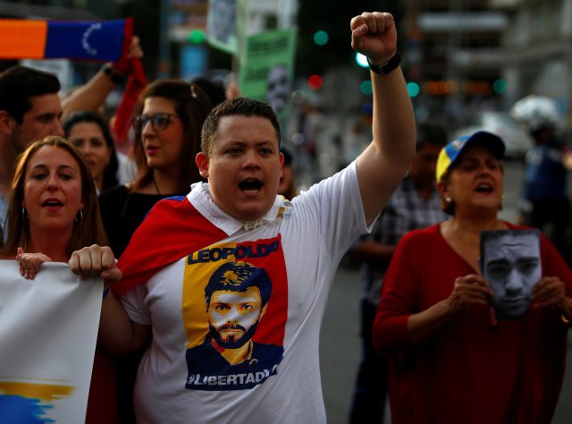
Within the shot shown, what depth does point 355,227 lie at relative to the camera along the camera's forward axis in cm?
311

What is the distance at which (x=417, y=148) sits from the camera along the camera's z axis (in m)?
5.25

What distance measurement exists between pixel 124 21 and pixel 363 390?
2729 millimetres

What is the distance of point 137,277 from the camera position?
3.00 meters

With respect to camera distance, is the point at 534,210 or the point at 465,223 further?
the point at 534,210

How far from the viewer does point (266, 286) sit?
291 centimetres

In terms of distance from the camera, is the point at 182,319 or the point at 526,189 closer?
the point at 182,319

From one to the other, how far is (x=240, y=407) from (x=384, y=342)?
43.5 inches

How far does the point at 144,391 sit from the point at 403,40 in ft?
159

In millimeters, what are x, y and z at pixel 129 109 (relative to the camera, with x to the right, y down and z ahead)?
(-980, -639, 5496)

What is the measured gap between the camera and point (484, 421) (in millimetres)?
3480

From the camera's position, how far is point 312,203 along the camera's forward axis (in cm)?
313

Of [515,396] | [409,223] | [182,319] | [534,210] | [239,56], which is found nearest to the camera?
[182,319]

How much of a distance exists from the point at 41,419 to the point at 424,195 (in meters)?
2.98

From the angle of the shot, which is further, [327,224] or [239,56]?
[239,56]

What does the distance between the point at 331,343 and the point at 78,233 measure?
544cm

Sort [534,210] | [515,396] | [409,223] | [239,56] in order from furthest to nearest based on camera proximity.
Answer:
[534,210]
[239,56]
[409,223]
[515,396]

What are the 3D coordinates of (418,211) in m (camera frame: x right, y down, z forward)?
(0.78, 0.00, 5.18)

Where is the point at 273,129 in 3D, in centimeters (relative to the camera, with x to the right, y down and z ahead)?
(-4, -28, 303)

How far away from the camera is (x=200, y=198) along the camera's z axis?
3092 mm

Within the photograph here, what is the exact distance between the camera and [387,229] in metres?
5.22

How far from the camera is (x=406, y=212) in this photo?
5.18 meters

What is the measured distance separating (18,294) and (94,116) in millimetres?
2726
